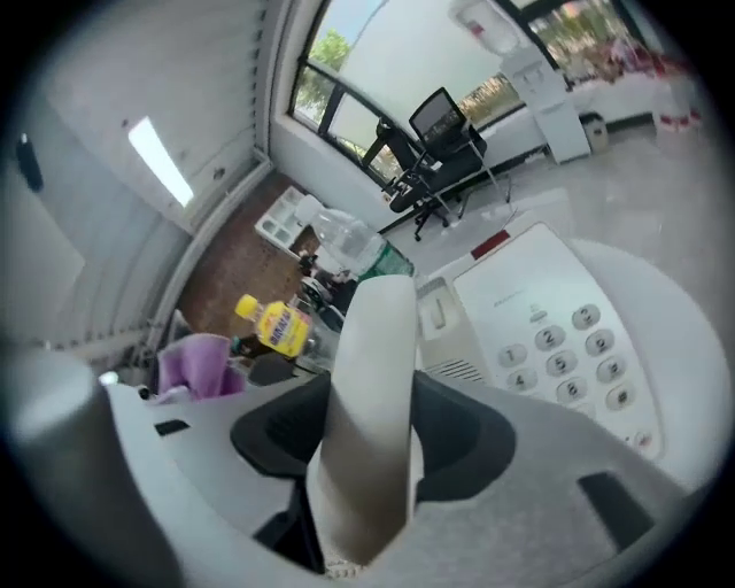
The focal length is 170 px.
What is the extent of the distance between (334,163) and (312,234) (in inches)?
53.24

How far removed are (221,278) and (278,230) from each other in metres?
1.33

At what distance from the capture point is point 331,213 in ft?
0.64

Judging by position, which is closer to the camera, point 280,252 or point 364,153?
point 364,153

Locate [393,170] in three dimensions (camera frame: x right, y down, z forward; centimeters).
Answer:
(36.4, -183.9, 235.7)

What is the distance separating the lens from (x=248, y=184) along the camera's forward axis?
2.37m

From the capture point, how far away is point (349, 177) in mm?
2391

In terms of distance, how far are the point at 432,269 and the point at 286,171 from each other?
3.32 metres

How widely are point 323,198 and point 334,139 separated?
1.15m

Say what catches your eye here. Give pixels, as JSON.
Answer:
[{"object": "pale handset", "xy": [370, 380]}]

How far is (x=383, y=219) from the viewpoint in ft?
9.62

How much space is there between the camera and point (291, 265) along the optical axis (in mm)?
3015

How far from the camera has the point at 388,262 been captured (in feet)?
0.70

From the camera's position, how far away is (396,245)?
7.875 feet

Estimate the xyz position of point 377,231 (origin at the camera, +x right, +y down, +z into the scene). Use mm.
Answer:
(147, -1137, 3289)

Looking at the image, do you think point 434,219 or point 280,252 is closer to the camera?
point 434,219

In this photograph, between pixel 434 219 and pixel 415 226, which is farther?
pixel 415 226

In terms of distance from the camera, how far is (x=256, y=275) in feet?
8.99
